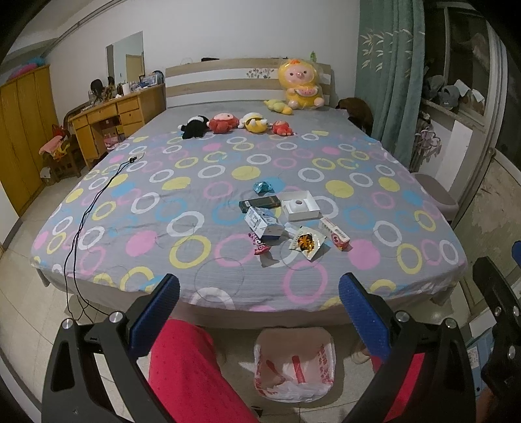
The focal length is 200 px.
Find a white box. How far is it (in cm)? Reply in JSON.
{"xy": [312, 212], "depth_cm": 55.1}
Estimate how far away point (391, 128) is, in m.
1.12
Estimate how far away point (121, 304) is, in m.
0.43
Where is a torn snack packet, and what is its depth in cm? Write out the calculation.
Pixel: (308, 240)
Edges: (295, 235), (319, 249)
Apparent span = √((319 - 295)² + (249 - 235)²) = 28 px
Physical span ≈ 6.8 cm
Distance = focal length · physical span / apparent span = 200 · 6.8 / 28 = 48.6 cm
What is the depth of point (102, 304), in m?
0.47
